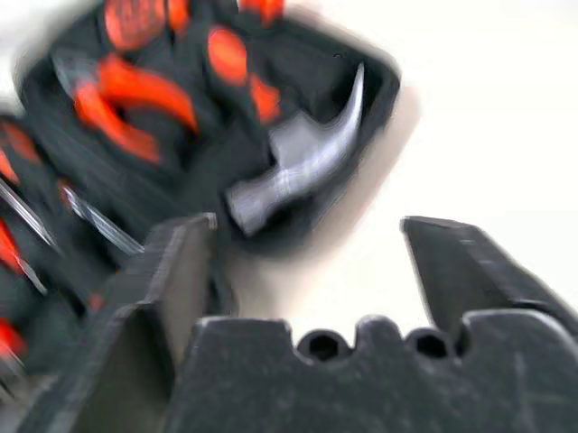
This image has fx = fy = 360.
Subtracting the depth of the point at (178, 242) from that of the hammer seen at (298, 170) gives eleven centimetres.
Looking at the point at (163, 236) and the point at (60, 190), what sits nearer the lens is the point at (163, 236).
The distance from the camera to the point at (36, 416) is five centimetres.
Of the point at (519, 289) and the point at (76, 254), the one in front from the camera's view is the point at (519, 289).
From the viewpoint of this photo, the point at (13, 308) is nineteen centimetres away.
